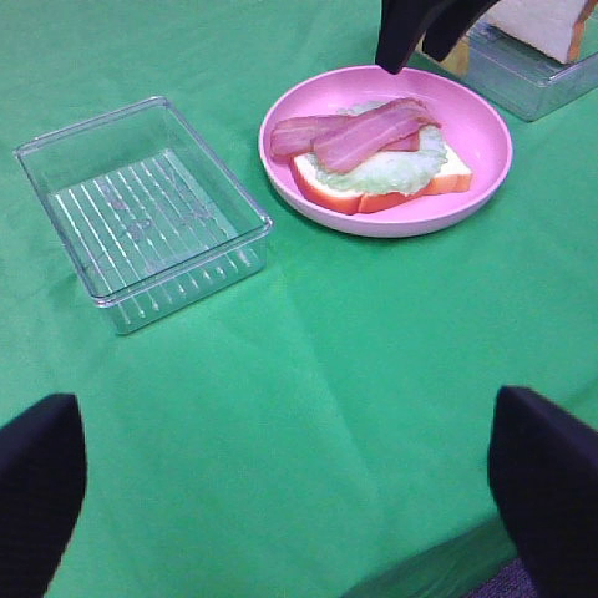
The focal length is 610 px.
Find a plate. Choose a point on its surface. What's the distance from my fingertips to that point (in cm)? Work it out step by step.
Where the fingertips would meet: at (284, 433), depth ≈ 12.1 cm
Plate: at (475, 130), depth ≈ 54.6 cm
Forward = object depth − fingertip depth = 54.6 − 12.1 = 42.5 cm
Right of the fingertips ≈ 16.8 cm
Down from the fingertips ≈ -15.7 cm
Straight-line distance = √(forward² + right² + down²) = √(42.5² + 16.8² + (-15.7)²) = 48.3 cm
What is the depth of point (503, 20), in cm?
66.3
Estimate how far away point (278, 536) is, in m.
0.343
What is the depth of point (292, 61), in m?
0.659
